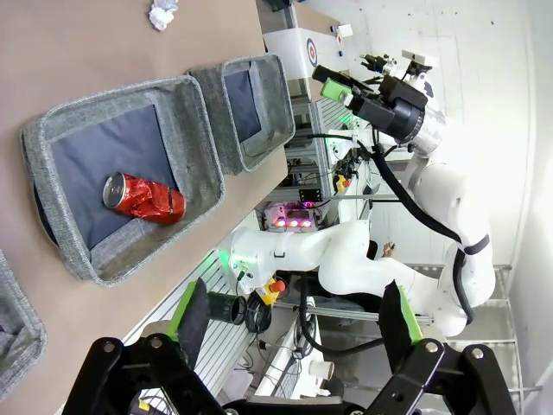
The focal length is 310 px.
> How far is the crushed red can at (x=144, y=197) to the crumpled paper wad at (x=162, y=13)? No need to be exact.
They're about 37 cm apart.
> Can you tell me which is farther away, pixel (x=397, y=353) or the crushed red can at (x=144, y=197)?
My answer is the crushed red can at (x=144, y=197).
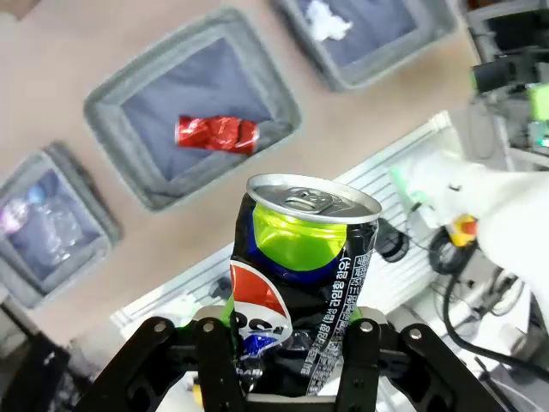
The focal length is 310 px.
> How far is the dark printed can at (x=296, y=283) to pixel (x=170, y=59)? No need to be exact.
They're about 48 cm apart.
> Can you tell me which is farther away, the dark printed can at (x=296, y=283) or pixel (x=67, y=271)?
My answer is pixel (x=67, y=271).
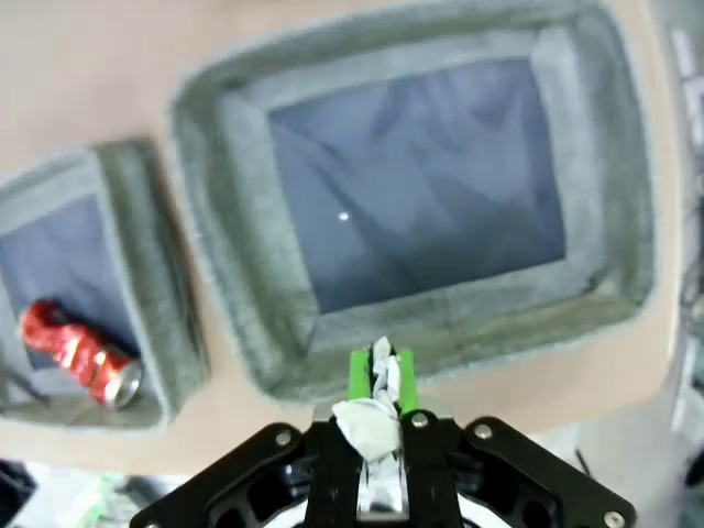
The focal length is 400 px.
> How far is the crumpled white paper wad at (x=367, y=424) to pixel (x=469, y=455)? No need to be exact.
They're about 3 cm apart.
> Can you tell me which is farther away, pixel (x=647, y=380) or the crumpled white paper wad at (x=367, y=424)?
My answer is pixel (x=647, y=380).
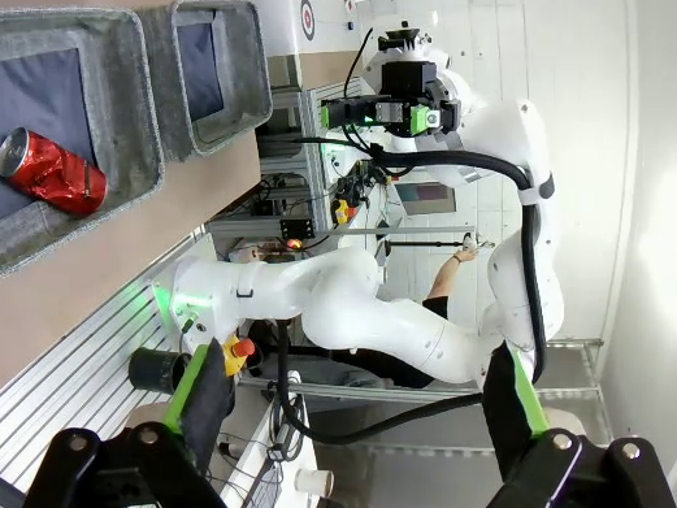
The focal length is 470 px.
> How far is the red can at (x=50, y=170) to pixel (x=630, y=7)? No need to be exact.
They're about 315 cm apart.
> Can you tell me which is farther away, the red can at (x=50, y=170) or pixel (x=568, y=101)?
My answer is pixel (x=568, y=101).
